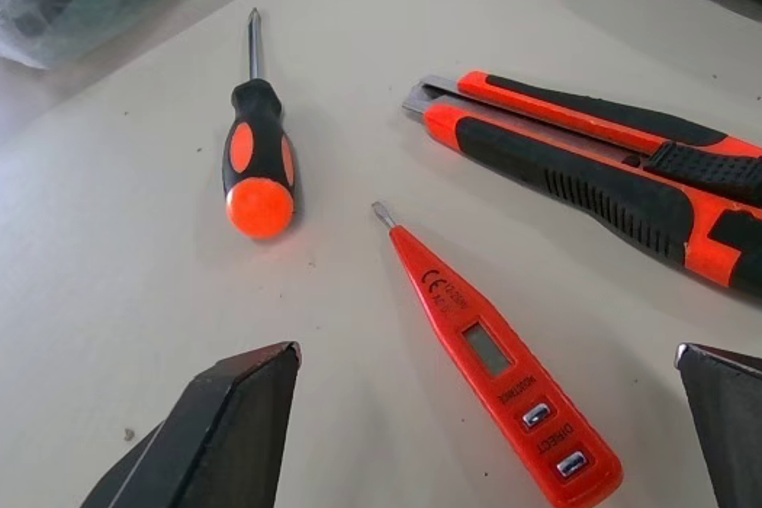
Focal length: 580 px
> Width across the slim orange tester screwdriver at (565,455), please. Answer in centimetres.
Probably around 1.5 cm.
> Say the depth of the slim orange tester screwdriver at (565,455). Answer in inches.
About 4.8 in from the camera.
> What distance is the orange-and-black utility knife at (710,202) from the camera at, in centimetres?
About 14.4 cm from the camera.
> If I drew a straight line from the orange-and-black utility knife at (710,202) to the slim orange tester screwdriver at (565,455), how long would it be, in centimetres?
7.6 cm
